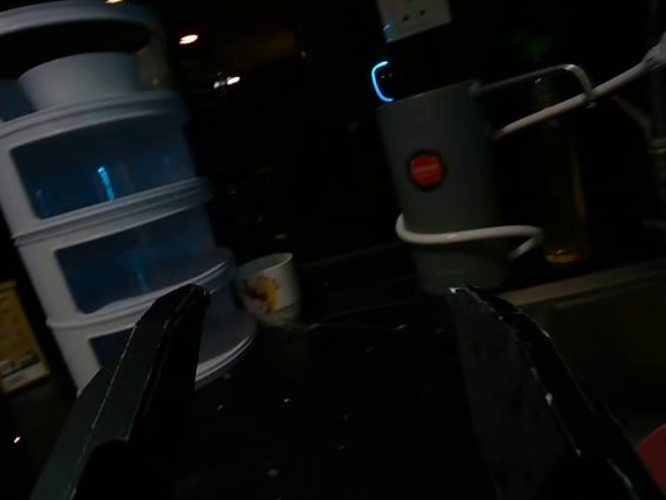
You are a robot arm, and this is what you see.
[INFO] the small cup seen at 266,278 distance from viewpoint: 619 mm
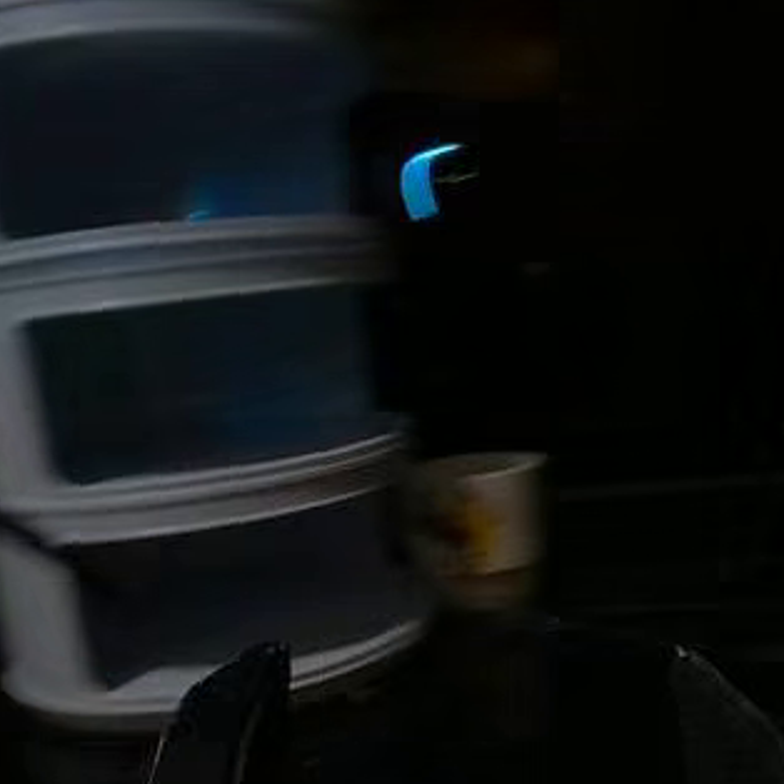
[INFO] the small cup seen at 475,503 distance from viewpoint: 575 mm
